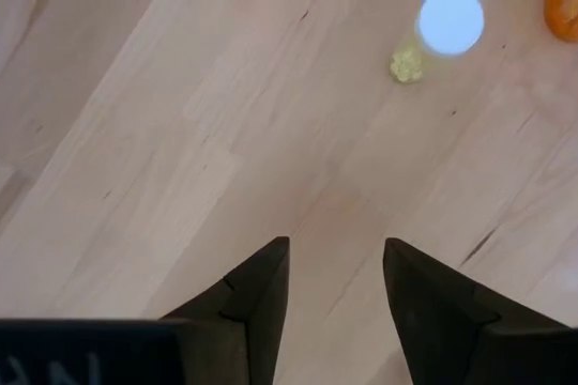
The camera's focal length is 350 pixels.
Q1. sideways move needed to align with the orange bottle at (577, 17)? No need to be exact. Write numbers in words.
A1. fourteen centimetres right

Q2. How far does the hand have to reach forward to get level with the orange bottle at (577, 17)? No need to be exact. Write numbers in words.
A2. twelve centimetres

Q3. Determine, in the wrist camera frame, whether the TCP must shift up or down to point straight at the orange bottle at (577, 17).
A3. up

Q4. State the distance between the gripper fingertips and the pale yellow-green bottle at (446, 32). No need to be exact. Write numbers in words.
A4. ten centimetres

